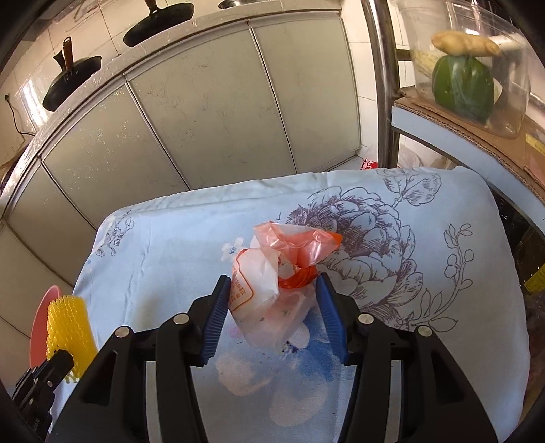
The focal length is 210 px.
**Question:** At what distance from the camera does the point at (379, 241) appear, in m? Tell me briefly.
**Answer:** The estimated depth of the point at (379, 241) from the camera is 0.144 metres.

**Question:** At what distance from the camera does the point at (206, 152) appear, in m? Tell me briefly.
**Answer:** The estimated depth of the point at (206, 152) from the camera is 0.641 metres.

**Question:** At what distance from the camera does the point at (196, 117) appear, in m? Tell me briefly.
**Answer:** The estimated depth of the point at (196, 117) from the camera is 0.554 metres.

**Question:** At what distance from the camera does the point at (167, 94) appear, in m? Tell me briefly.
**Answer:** The estimated depth of the point at (167, 94) from the camera is 0.466 metres.

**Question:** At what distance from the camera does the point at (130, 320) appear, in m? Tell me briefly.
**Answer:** The estimated depth of the point at (130, 320) from the camera is 0.156 metres.

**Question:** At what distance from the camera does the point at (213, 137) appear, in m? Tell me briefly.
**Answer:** The estimated depth of the point at (213, 137) from the camera is 0.619 metres.

